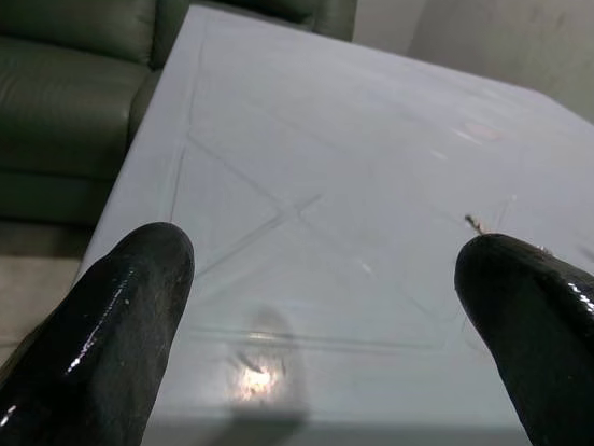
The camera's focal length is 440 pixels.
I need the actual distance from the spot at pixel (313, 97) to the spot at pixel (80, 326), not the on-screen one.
About 444 mm.
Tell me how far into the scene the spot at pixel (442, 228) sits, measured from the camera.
About 294 mm.
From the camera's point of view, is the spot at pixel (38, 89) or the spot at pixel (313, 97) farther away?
The spot at pixel (38, 89).
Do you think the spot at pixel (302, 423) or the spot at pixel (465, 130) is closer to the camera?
The spot at pixel (302, 423).
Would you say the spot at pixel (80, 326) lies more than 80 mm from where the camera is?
No.
